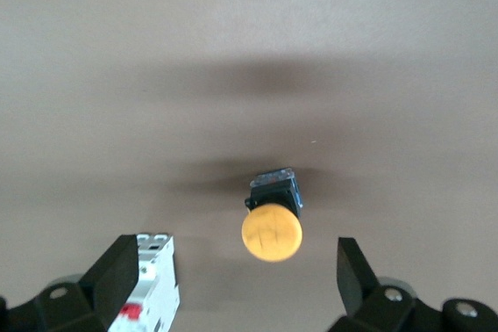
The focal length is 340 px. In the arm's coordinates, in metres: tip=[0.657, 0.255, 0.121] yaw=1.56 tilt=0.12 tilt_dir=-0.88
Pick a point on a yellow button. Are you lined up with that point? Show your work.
Yellow button: at (272, 230)
Where the gripper would land: (262, 164)
Gap right in the picture ≈ 0.012 m
Gap up in the picture ≈ -0.019 m
Picture right, in the arm's axes = (cos(yaw), sin(yaw)) = (cos(1.56), sin(1.56)) = (0.011, 1.000)
Picture up, in the arm's axes = (-sin(yaw), cos(yaw)) = (-1.000, 0.011)
Move = gap right × picture right + gap up × picture up = 0.012 × (0.011, 1.000) + (-0.019) × (-1.000, 0.011) = (0.019, 0.012) m
New position = tip + move = (0.657, 0.255) + (0.019, 0.012) = (0.676, 0.267) m
Distance to move = √(0.019² + 0.012²) = 0.022 m
Lined up (within 0.02 m)? 0.022 ≥ 0.02, so no
